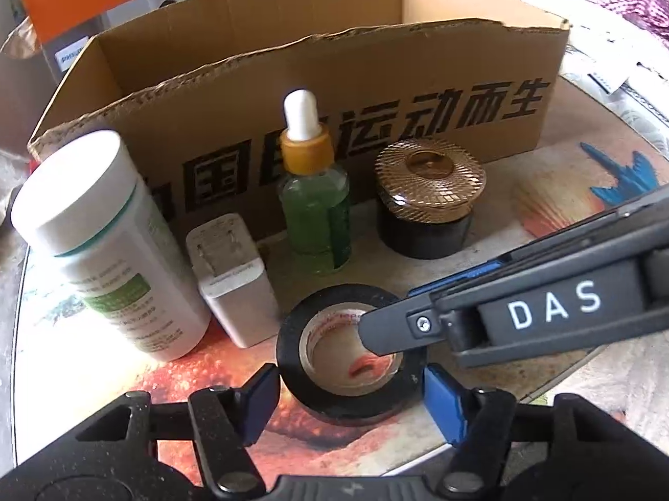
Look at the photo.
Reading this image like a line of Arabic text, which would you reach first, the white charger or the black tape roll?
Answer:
the black tape roll
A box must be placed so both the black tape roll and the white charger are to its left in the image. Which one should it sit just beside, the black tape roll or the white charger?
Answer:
the black tape roll
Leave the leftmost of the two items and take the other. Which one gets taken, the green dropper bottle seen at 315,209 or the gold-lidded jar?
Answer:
the gold-lidded jar
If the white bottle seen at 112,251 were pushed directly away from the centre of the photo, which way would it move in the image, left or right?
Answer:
left
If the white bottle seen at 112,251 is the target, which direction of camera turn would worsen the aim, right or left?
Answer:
right
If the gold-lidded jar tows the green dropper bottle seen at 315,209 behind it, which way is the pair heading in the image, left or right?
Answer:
right
